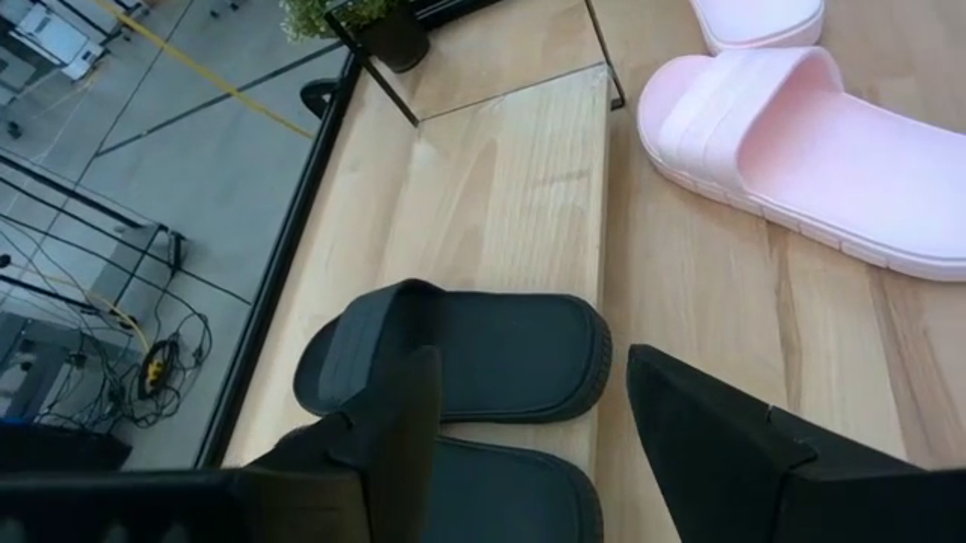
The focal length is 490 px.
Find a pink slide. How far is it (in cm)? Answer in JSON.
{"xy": [759, 136], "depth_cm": 30.4}
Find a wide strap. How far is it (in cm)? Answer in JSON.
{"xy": [710, 122], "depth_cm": 31.9}
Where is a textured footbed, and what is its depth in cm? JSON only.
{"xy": [521, 344], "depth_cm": 29.1}
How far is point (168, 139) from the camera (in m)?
3.514
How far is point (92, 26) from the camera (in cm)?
498.4
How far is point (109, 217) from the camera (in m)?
2.776
